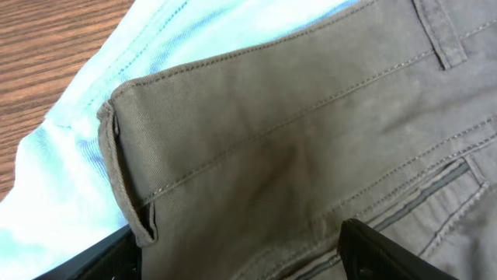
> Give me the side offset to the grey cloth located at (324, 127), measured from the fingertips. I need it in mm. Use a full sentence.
Measured sideways from the fingers, the position of the grey cloth located at (324, 127) is 41 millimetres right.
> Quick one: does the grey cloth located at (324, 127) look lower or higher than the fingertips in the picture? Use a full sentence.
In the picture, the grey cloth located at (324, 127) appears higher than the fingertips.
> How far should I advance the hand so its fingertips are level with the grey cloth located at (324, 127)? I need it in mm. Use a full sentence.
Along the gripper's pointing direction, the grey cloth located at (324, 127) lies ahead of the fingertips by 50 millimetres.
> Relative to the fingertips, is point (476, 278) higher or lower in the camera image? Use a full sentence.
Point (476, 278) is lower in the camera image.
